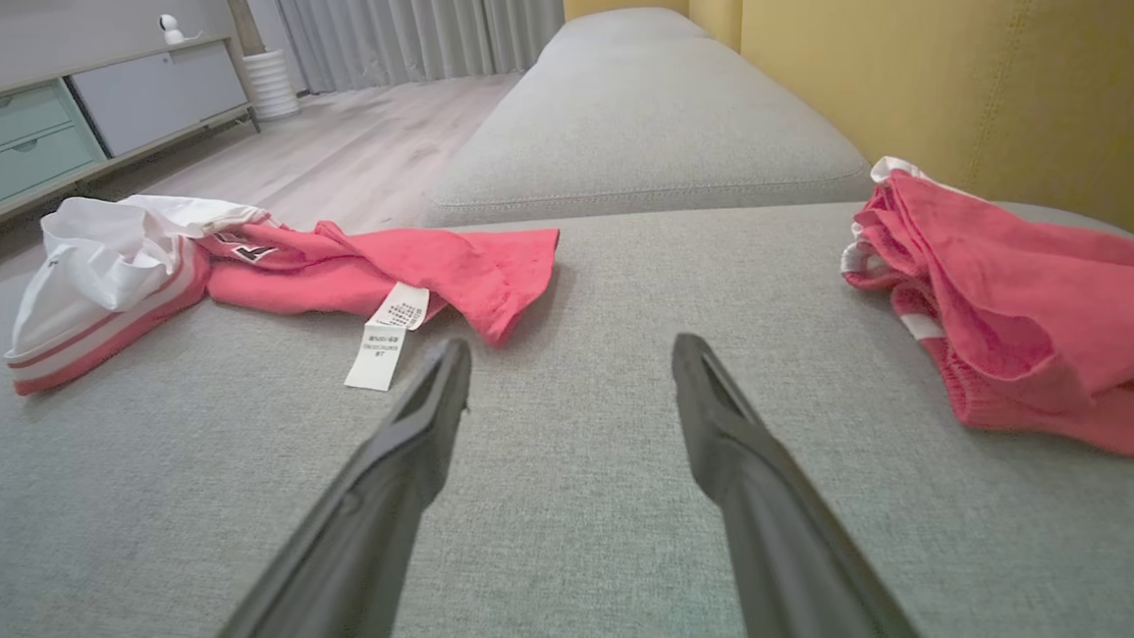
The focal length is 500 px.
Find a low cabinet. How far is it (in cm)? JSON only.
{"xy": [146, 97], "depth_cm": 206.5}
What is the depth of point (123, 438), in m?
0.240
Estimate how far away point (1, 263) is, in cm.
156.8
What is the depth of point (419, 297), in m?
0.273
